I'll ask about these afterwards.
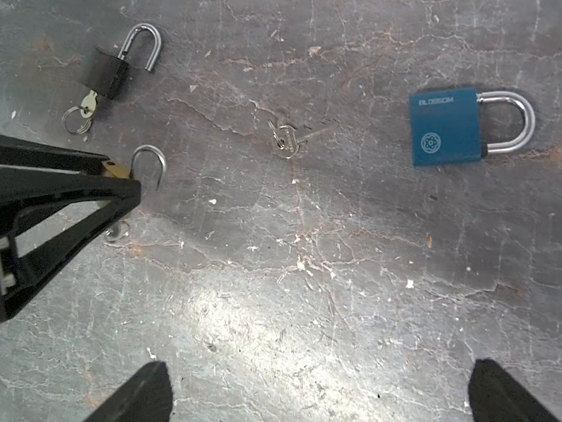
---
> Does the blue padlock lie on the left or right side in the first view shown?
right
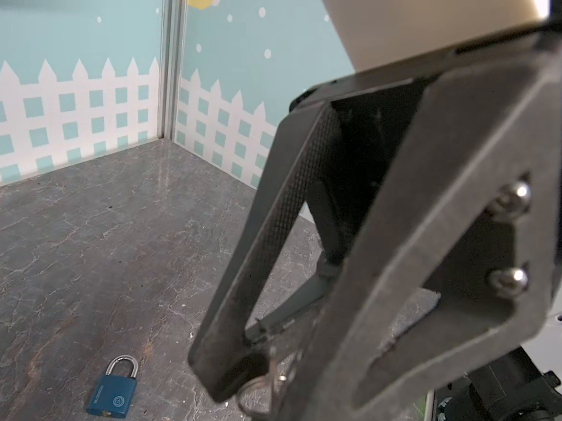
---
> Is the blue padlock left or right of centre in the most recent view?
left
